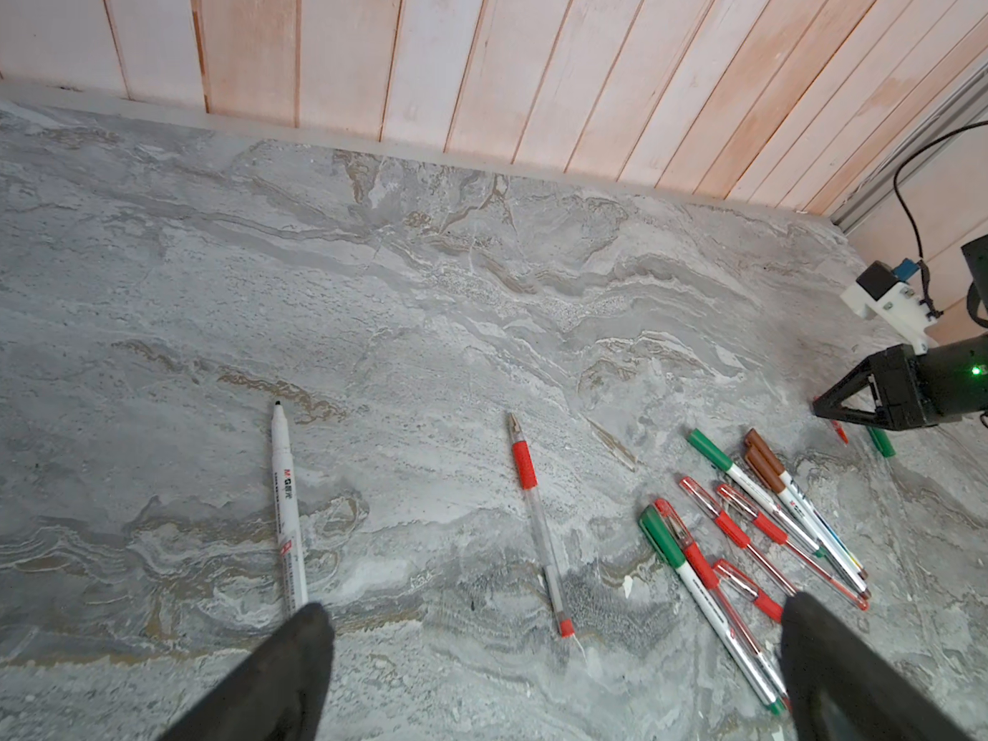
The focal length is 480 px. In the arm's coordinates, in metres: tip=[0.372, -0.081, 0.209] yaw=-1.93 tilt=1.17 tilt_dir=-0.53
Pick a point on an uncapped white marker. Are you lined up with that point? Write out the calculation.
Uncapped white marker: pixel (287, 513)
Where the gripper would land if lowered straight down: (397, 705)
Gap right in the picture ~ -0.073 m
Gap up in the picture ~ 0.074 m
Picture right, in the arm's axes = (cos(yaw), sin(yaw)) = (cos(-1.93), sin(-1.93)) = (-0.352, -0.936)
Picture up, in the arm's axes = (-sin(yaw), cos(yaw)) = (0.936, -0.352)
Move = gap right * picture right + gap up * picture up = -0.073 * (-0.352, -0.936) + 0.074 * (0.936, -0.352) = (0.095, 0.042) m
Target = tip + move = (0.372, -0.081) + (0.095, 0.042) = (0.467, -0.039) m
Distance to move = sqrt(0.095**2 + 0.042**2) = 0.104 m
Lined up (within 0.02 m)? 0.104 >= 0.02, so no
